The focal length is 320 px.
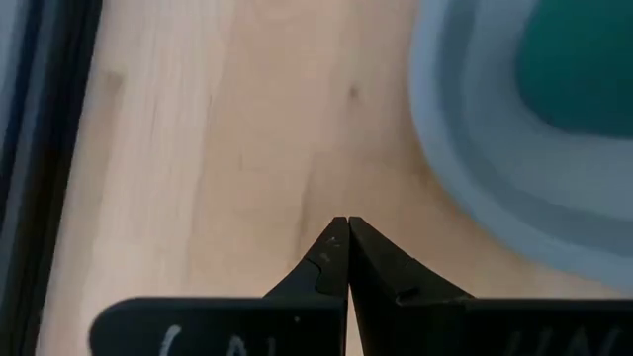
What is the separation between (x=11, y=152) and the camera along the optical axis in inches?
5.14

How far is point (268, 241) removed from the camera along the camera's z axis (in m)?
0.132

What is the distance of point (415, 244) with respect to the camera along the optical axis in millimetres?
122

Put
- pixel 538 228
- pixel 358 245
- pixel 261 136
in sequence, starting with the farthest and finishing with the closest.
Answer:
pixel 261 136 → pixel 538 228 → pixel 358 245

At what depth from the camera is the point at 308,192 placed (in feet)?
0.425

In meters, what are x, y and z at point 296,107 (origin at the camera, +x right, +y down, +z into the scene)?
(-0.009, -0.030, 0.131)

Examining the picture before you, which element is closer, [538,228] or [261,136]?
[538,228]

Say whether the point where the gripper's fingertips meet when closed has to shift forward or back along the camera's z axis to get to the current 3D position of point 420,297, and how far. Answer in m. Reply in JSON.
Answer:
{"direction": "back", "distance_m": 0.052}

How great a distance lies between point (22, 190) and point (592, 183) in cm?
22.1

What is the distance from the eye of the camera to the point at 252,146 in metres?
0.134

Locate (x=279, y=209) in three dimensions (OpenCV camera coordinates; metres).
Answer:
(-0.016, 0.011, 0.131)

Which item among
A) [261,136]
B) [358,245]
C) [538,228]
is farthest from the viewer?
[261,136]

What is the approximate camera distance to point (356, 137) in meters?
0.127

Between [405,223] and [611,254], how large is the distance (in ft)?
0.221

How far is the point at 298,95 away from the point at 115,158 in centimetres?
8.9

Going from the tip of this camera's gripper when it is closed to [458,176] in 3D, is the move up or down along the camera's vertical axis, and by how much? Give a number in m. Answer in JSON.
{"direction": "up", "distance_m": 0.021}

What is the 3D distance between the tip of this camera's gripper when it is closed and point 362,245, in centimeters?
2.6

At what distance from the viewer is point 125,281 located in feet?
0.467

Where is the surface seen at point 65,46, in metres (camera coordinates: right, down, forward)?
(-0.106, -0.056, 0.132)

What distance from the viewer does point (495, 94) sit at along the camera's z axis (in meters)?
0.118

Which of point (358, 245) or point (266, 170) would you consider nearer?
point (358, 245)

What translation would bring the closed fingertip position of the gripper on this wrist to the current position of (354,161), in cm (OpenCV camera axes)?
(0.4, -2.7, 1.7)

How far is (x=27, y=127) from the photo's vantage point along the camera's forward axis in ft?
0.427

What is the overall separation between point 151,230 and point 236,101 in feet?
0.224

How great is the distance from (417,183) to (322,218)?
0.039 metres

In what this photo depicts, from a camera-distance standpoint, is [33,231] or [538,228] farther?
[33,231]

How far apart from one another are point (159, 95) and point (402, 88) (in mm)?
104
